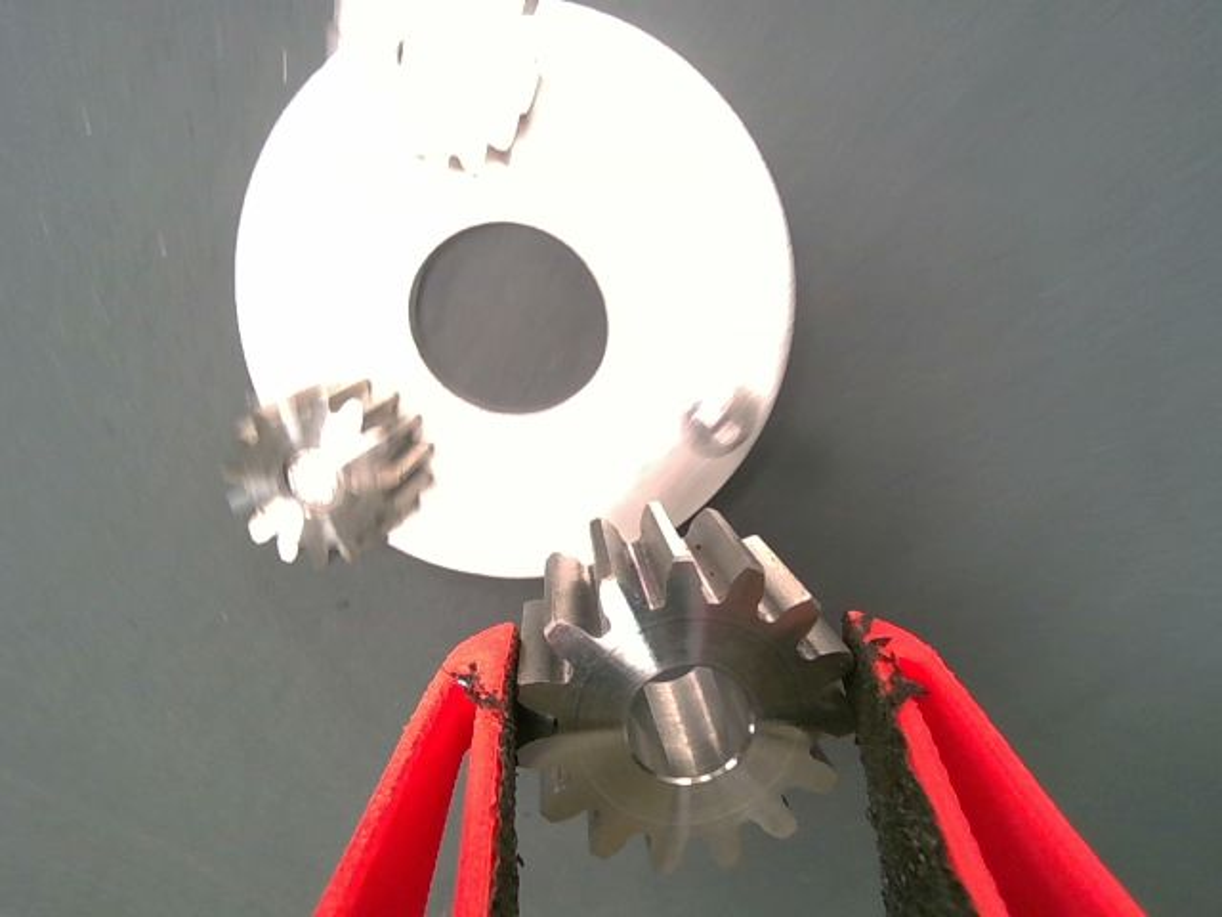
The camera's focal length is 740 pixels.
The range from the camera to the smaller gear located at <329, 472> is 0.165 meters.
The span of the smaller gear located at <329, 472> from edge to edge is 0.046 meters.
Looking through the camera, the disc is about 0.174 meters away.
